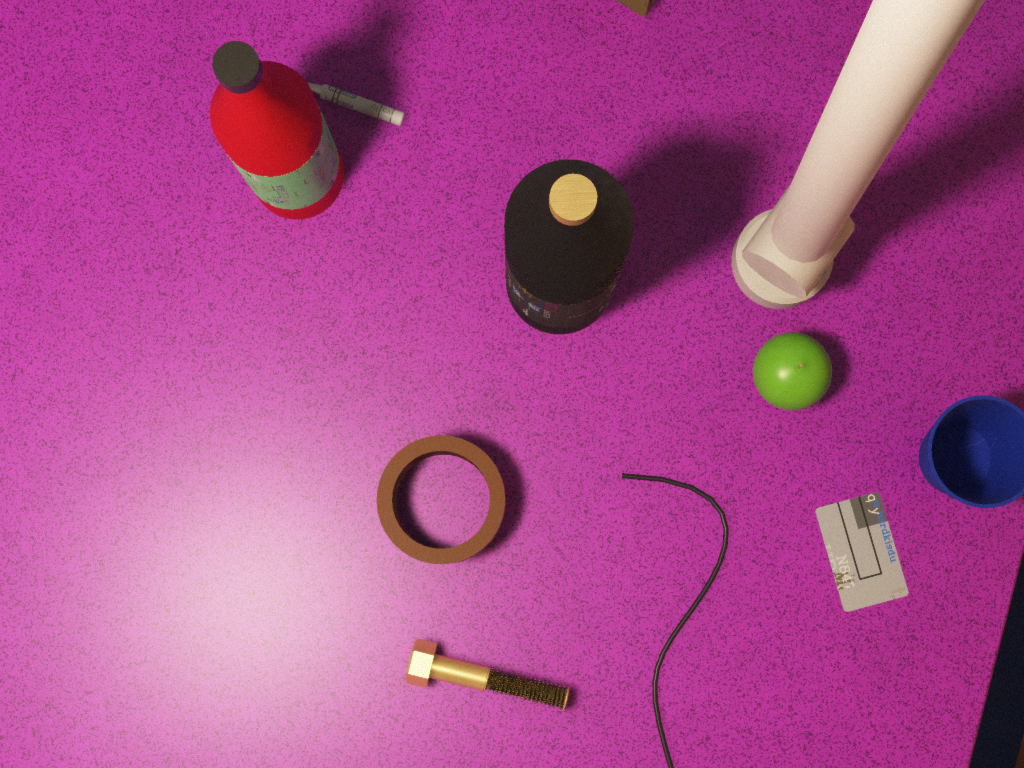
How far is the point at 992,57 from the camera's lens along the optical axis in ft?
4.42

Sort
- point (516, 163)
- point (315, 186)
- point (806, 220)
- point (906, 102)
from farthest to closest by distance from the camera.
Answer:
1. point (516, 163)
2. point (315, 186)
3. point (806, 220)
4. point (906, 102)

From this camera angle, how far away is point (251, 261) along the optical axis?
4.357 feet

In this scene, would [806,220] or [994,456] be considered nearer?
[806,220]

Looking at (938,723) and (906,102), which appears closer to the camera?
(906,102)

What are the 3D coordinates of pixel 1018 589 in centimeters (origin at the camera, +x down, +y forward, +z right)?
(27.4, 216.1, 67.6)

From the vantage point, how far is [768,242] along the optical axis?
1.21 meters

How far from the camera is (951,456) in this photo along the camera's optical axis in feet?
4.29

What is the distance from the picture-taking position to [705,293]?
1.32 meters

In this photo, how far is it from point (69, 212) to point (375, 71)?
0.911ft

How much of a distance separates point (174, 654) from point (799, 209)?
1.992ft

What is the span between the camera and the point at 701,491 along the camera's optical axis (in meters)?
1.30

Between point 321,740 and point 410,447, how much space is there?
0.806 ft

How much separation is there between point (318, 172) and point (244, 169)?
2.74 inches

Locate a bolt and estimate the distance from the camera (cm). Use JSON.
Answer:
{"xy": [476, 676], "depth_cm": 126.7}

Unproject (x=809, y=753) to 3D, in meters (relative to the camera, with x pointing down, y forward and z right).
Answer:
(0.293, 1.285, 0.236)

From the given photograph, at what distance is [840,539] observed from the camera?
130.2cm

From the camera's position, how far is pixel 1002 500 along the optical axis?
4.036 feet
